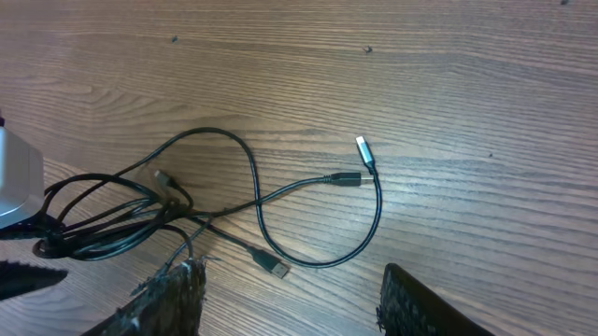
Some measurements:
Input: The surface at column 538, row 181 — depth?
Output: around 256 millimeters
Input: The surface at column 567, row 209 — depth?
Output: around 247 millimeters
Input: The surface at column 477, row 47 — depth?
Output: around 292 millimeters
